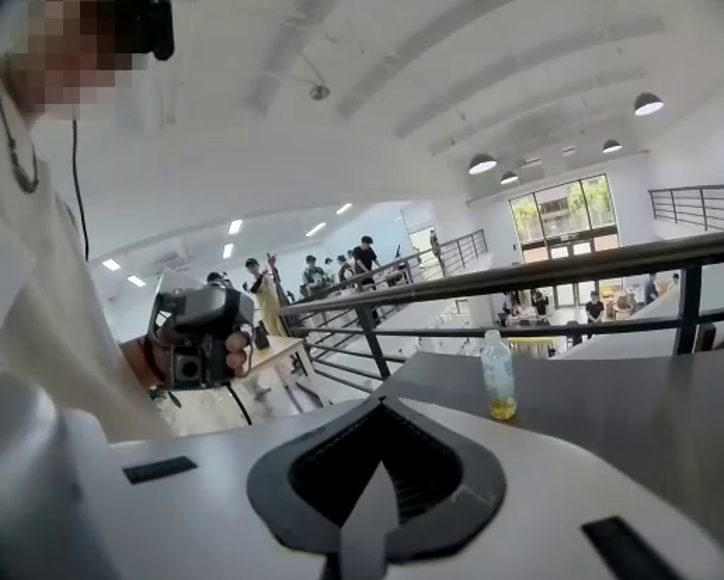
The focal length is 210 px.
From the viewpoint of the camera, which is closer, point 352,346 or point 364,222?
point 352,346

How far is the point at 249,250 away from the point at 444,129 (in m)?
5.820

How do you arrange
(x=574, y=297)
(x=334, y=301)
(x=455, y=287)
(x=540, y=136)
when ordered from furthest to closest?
(x=574, y=297)
(x=540, y=136)
(x=334, y=301)
(x=455, y=287)

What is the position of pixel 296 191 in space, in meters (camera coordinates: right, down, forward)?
(-0.893, -1.322, 2.710)

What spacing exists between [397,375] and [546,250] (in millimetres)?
7546

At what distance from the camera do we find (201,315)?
0.557ft

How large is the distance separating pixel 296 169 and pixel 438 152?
380.7 centimetres

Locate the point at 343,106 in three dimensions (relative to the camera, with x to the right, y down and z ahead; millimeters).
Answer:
(-360, -2919, 2801)

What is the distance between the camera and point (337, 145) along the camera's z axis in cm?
309.7

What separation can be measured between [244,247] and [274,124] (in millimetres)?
3988

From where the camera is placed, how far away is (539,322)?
4.769 meters

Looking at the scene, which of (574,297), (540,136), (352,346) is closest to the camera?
(352,346)

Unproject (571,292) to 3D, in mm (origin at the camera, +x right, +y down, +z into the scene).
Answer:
(6738, 36, 5016)

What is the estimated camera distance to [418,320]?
12.494 feet

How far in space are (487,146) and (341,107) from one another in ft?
13.073

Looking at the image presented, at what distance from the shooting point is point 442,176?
507.4 cm

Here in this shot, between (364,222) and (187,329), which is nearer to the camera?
(187,329)

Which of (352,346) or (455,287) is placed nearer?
(455,287)

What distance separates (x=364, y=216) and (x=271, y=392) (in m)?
5.017

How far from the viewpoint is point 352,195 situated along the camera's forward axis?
10.902ft

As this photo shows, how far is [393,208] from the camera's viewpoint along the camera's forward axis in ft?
17.991

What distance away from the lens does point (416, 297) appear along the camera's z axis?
34.62 inches

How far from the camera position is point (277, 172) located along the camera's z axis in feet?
8.252
